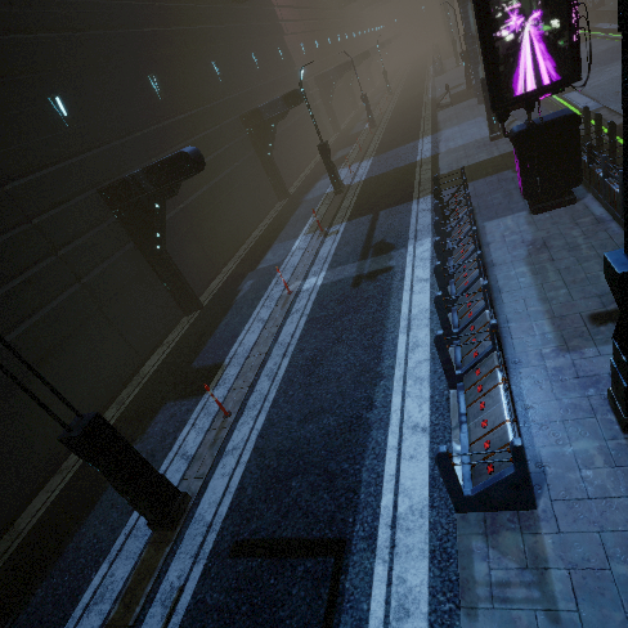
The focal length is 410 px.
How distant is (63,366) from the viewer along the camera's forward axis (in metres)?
11.4

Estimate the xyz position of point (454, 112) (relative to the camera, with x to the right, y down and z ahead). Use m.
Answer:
(9.01, -12.68, 26.27)

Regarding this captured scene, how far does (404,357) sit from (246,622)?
5.27 meters

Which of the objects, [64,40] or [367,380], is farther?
[64,40]

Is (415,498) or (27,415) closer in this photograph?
(415,498)

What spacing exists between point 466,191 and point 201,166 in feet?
25.1

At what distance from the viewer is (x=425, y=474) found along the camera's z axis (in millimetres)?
5973

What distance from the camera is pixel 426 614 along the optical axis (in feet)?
14.7

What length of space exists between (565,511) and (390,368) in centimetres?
410

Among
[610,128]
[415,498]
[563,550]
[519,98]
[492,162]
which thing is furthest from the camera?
[492,162]

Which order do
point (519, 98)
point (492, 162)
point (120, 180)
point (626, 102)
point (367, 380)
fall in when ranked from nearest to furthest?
point (626, 102), point (367, 380), point (519, 98), point (120, 180), point (492, 162)

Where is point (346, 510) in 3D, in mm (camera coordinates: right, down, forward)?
(509, 2972, 6039)

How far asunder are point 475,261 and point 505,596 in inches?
258

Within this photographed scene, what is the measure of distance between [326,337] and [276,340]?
169cm

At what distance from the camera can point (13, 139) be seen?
11771mm

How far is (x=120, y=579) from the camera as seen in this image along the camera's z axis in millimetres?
6802

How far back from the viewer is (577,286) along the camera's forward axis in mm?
8008

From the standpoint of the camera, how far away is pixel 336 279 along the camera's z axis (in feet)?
42.5

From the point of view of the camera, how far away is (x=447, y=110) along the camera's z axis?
27922 mm

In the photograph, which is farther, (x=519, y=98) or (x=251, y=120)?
(x=251, y=120)

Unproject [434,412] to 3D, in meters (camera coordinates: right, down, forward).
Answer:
(2.09, 1.71, 6.88)

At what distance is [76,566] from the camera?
744 cm

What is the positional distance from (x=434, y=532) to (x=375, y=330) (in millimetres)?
5166
